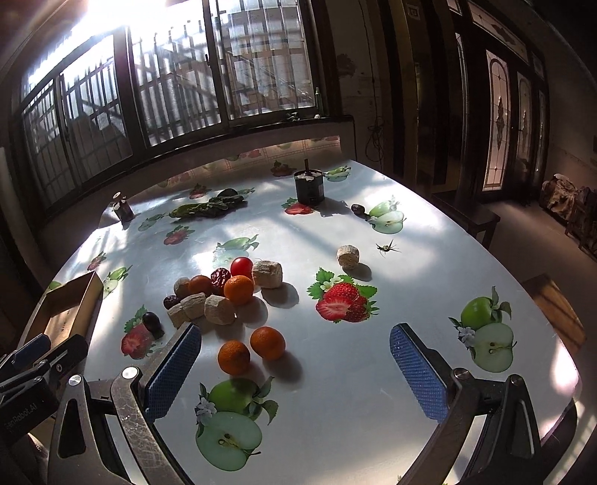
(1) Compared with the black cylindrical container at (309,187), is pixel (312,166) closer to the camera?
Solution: No.
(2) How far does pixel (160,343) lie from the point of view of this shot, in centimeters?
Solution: Approximately 23.0 cm.
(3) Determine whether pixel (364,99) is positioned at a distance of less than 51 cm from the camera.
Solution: No.
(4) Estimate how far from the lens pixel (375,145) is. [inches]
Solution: Approximately 52.9 in.
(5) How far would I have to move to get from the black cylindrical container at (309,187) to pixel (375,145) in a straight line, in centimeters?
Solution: Approximately 120.4 cm.
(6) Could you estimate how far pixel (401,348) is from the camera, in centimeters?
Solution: Approximately 9.5 cm.
